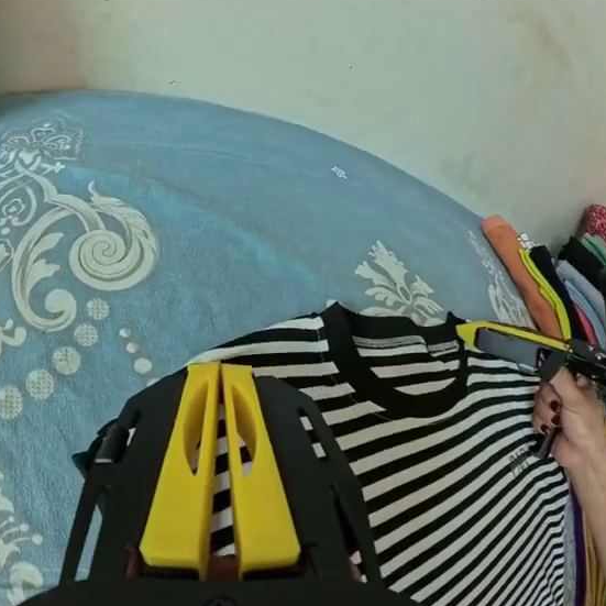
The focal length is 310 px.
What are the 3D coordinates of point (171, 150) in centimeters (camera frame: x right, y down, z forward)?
(-15.8, -21.0, 36.8)

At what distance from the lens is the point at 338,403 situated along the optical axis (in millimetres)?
259

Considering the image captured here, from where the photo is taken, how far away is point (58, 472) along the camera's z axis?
127 mm

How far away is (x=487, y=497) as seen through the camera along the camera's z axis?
303mm

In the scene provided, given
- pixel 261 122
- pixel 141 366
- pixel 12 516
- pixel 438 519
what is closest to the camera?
pixel 12 516

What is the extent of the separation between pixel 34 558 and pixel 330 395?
253 mm

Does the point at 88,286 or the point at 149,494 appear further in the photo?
the point at 88,286

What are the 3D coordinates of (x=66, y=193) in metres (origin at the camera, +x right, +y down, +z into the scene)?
(-0.231, -0.131, 0.256)

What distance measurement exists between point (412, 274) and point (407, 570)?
37.7cm

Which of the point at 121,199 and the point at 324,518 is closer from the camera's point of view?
the point at 324,518

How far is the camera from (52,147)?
286mm

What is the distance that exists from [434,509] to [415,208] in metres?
0.549

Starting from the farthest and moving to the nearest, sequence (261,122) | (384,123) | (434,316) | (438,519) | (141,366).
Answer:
(384,123) → (261,122) → (434,316) → (438,519) → (141,366)

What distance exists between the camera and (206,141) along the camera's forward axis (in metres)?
0.415

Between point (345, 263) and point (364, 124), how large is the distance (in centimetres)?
45.4

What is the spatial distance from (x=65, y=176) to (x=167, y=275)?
184 millimetres

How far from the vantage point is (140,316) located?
0.219 metres

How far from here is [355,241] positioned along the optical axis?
1.405 ft

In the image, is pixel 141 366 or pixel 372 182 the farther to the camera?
pixel 372 182

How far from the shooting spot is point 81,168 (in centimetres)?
28.4

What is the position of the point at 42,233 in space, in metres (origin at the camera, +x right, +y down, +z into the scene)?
(-0.227, -0.079, 0.217)

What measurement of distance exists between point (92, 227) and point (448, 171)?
0.885m

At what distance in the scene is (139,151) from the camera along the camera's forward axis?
0.341 metres
